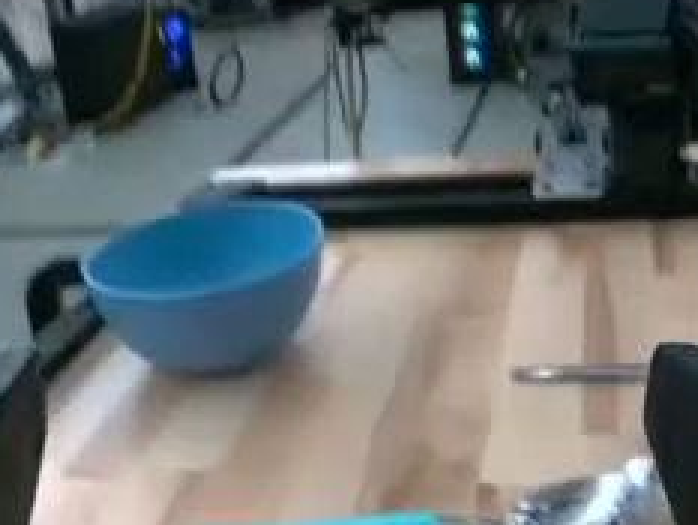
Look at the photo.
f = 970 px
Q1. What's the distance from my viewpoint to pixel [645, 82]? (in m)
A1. About 0.708 m.

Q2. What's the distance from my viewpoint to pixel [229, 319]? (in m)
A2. About 0.550 m.

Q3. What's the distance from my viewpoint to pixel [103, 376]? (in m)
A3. About 0.605 m.

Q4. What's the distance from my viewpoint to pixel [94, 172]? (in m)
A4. About 4.026 m.

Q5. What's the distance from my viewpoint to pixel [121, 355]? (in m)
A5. About 0.629 m.

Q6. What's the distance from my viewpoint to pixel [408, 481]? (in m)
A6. About 0.471 m.

